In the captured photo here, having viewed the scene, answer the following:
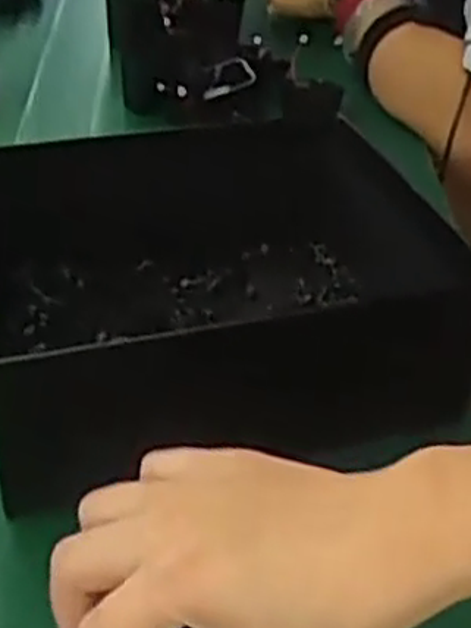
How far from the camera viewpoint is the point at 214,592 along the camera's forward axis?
28.3 centimetres

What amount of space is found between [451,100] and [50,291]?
34.3cm

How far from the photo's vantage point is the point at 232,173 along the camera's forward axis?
57.1cm

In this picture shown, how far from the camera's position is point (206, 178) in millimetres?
568

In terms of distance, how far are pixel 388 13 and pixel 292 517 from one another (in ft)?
1.871

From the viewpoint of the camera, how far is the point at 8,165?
516 mm

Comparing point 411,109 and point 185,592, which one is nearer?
point 185,592

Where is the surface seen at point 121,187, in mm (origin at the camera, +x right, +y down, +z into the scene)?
(-63, -69, 553)

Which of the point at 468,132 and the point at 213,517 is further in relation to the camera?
the point at 468,132

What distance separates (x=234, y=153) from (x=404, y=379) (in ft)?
0.615

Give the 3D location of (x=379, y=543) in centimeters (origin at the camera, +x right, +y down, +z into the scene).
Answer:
(4.2, 6.7, 28.3)

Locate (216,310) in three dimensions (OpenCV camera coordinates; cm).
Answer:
(-1.0, -0.2, 54.6)

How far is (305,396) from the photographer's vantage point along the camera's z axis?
17.32 inches

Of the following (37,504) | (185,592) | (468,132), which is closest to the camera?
(185,592)

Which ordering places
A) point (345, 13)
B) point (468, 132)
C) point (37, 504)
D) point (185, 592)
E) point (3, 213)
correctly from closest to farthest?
1. point (185, 592)
2. point (37, 504)
3. point (3, 213)
4. point (468, 132)
5. point (345, 13)

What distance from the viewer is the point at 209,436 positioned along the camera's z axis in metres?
0.434

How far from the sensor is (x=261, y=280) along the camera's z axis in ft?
1.860

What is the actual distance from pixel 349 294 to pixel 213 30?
0.315 m

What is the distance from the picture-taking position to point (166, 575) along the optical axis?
0.286 meters

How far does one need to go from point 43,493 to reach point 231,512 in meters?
0.153

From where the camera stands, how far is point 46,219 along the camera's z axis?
534 millimetres

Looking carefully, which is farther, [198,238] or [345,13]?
[345,13]

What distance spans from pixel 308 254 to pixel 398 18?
0.275m
